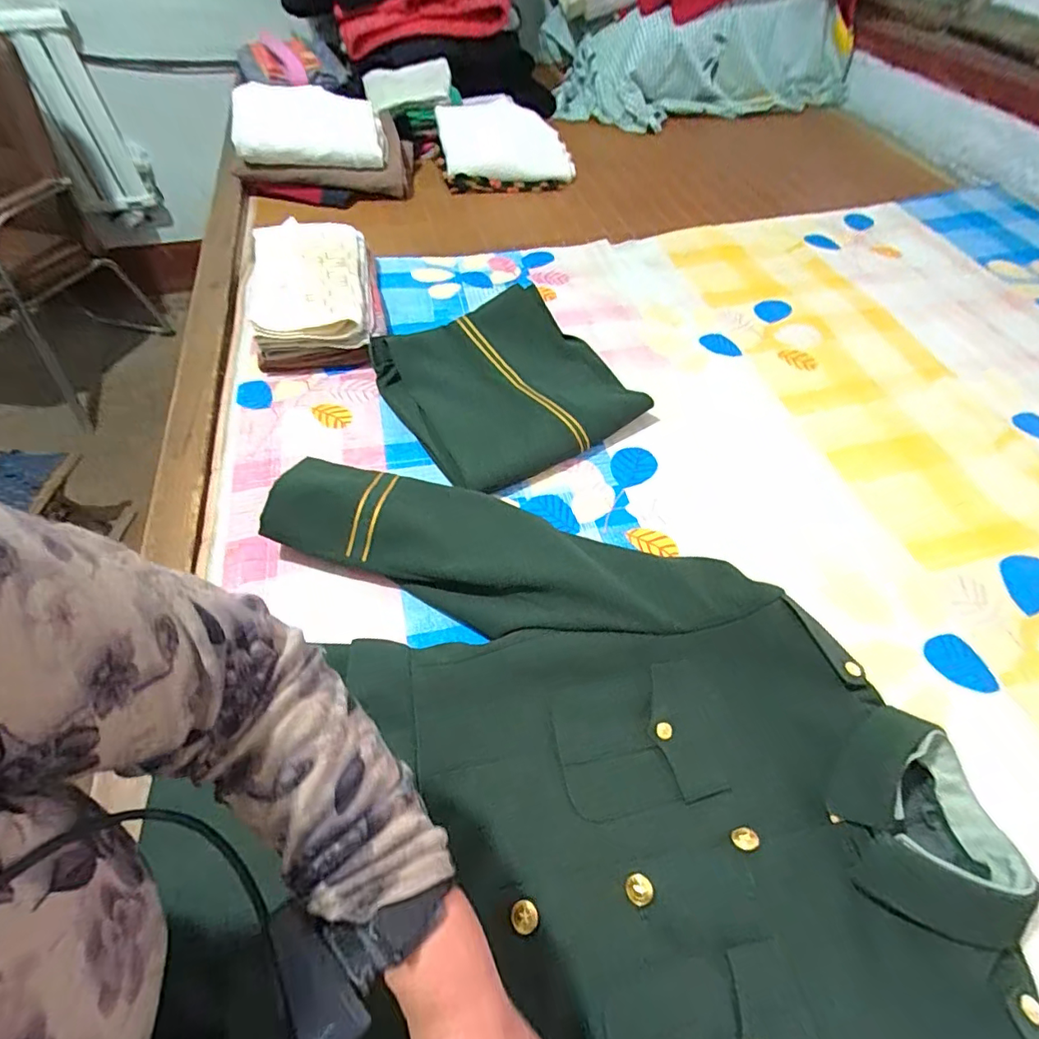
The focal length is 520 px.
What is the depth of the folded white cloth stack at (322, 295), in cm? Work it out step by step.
Endpoints: (313, 222), (313, 368)
Actual size ~ 24.1 cm
Apparent size = 368 - 222 = 146 px
Depth = focal length * actual size / apparent size = 520 * 24.1 / 146 = 85.8 cm
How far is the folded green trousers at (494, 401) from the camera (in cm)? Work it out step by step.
Endpoints: (372, 341), (651, 407)
Actual size ~ 42.2 cm
Apparent size = sqrt((651 - 372)**2 + (407 - 341)**2) = 287 px
Depth = focal length * actual size / apparent size = 520 * 42.2 / 287 = 76.5 cm
